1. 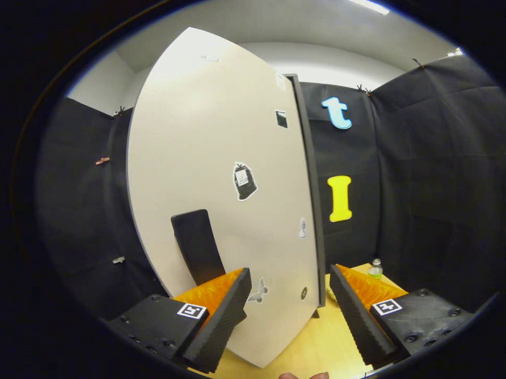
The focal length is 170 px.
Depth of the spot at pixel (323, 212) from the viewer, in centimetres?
96 cm
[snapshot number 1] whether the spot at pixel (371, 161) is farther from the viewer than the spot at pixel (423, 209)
yes
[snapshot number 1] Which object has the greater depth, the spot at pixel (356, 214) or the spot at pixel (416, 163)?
the spot at pixel (356, 214)
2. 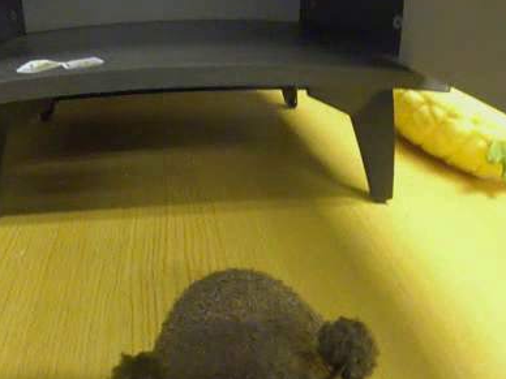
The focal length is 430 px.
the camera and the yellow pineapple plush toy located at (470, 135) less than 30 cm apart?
no
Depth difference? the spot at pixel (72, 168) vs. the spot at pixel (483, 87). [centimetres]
16 cm
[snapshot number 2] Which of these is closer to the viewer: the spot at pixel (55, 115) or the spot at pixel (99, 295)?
the spot at pixel (99, 295)
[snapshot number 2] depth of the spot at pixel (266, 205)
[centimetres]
33 cm
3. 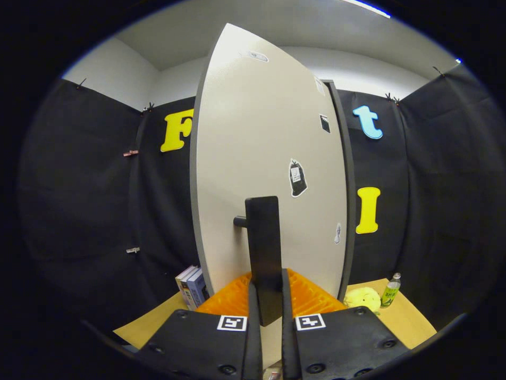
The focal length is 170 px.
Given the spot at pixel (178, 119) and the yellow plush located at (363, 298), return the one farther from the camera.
the spot at pixel (178, 119)
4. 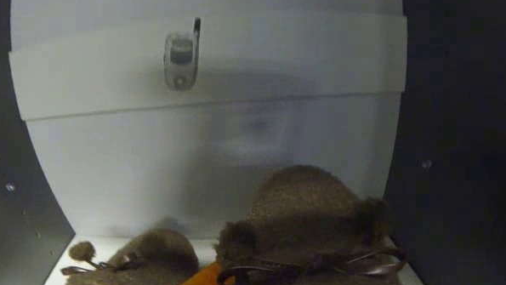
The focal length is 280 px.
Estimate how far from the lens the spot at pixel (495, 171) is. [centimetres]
11 cm
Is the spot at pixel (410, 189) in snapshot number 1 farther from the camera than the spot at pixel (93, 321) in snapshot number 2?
yes
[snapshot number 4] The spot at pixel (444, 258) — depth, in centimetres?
15 cm
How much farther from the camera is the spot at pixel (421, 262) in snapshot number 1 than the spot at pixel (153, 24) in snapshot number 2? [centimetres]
10 cm
